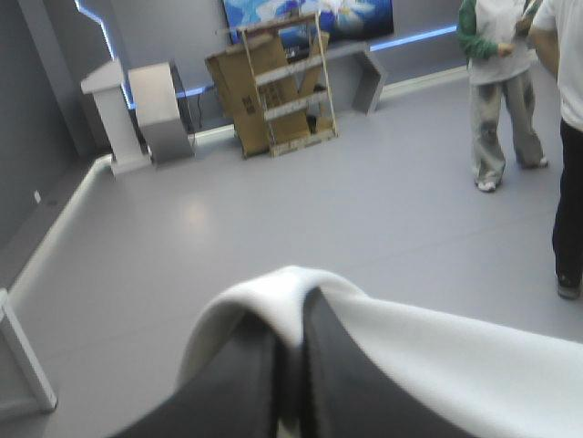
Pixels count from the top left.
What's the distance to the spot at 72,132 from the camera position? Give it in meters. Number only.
5.04
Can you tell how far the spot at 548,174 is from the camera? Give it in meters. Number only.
2.92
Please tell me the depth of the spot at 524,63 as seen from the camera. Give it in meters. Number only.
2.58
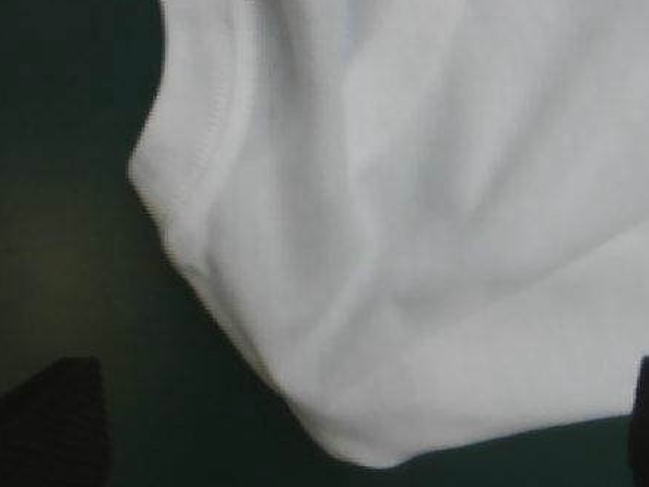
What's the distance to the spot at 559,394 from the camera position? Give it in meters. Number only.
0.23
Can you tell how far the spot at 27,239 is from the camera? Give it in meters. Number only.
0.22
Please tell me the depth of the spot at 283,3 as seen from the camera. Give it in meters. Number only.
0.21
